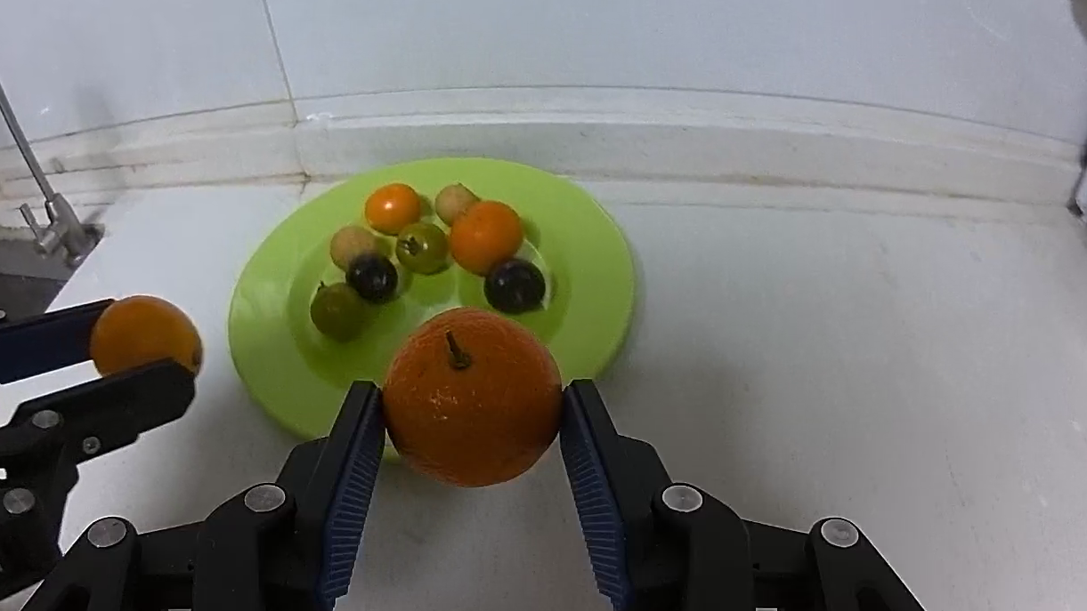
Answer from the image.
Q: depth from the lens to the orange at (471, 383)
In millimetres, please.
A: 105
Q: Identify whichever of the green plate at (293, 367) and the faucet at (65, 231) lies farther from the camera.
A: faucet
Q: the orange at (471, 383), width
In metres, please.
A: 0.037
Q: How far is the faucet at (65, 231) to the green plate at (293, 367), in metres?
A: 0.304
